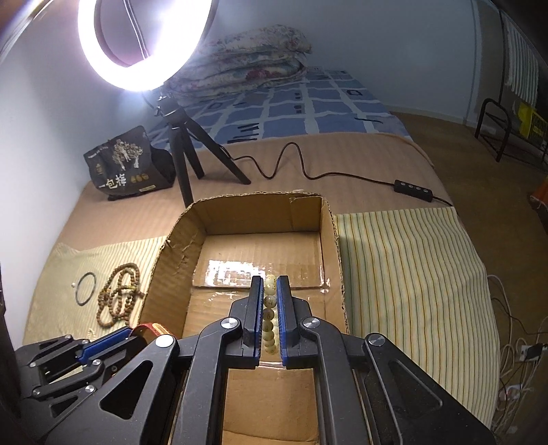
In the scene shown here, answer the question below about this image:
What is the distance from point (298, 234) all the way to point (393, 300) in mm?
138

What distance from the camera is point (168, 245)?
21.5 cm

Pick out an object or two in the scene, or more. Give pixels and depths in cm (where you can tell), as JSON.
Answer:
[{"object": "box floor", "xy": [260, 246], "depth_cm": 25.8}, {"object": "cream bead bracelet", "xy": [270, 301]}, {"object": "ring light", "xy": [144, 45]}]

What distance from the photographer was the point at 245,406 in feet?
0.467

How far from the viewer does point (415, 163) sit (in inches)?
12.77

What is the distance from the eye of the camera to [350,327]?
0.181m

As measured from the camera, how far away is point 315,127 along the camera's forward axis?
0.475m

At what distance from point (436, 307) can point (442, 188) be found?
23.0 cm

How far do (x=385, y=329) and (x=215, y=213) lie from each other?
23.4cm

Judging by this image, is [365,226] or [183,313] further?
[365,226]

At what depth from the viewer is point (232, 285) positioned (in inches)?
9.02

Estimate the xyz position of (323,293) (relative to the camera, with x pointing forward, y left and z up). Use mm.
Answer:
(206, -56, -68)

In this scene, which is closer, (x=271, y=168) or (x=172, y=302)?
(x=172, y=302)

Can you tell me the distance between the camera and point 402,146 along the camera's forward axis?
14.24 inches

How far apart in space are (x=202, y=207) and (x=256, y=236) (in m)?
0.077

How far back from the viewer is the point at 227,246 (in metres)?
0.267

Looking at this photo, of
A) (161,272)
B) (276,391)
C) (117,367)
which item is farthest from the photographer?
(161,272)

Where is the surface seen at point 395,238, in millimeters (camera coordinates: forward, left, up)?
(231, -158, -14)
